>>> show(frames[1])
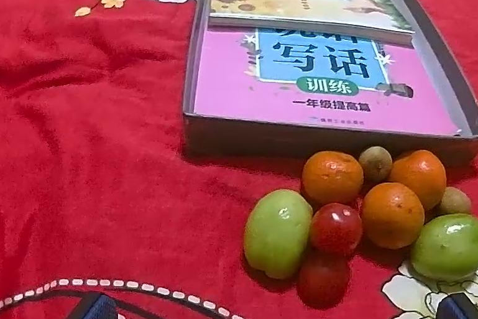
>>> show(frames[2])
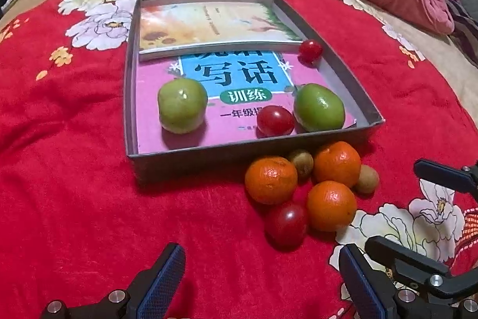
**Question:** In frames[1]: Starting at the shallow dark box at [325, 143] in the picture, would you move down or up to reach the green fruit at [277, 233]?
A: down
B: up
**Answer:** A: down

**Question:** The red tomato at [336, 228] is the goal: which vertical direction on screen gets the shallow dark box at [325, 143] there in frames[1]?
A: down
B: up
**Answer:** A: down

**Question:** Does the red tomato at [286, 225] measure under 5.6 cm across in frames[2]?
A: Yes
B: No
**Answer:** A: Yes

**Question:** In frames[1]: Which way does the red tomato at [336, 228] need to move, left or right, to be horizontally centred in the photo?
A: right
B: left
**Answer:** B: left

